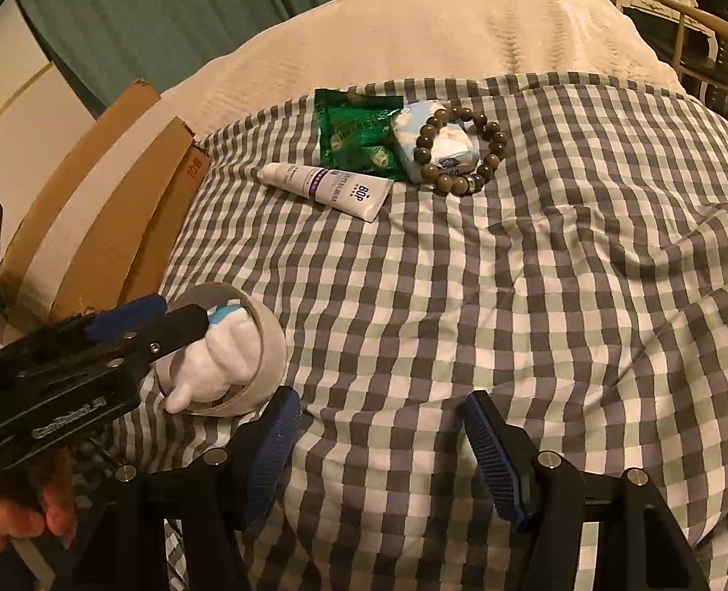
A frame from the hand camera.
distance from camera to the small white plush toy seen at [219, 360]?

14.4 cm

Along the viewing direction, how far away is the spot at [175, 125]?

26.7 cm

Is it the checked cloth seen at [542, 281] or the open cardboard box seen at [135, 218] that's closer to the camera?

The checked cloth

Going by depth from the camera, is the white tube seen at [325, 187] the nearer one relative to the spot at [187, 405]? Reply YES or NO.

NO

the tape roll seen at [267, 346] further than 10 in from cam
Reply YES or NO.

NO

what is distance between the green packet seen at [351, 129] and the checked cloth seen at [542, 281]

15.6 cm

